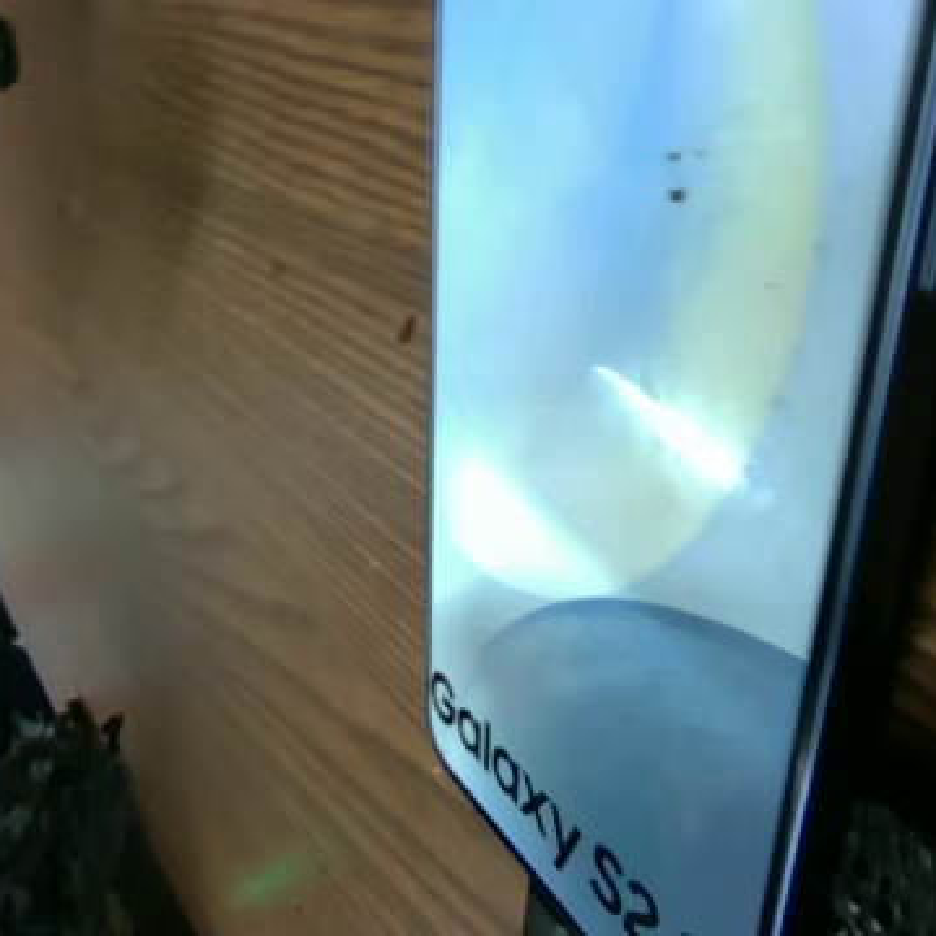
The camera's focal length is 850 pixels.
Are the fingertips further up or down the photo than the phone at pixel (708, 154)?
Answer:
down
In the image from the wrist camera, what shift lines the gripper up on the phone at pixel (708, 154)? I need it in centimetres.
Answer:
right: 2.4 cm / up: 6.5 cm
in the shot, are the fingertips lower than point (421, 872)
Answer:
no
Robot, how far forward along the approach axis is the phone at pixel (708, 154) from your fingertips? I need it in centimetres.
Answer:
1.5 cm
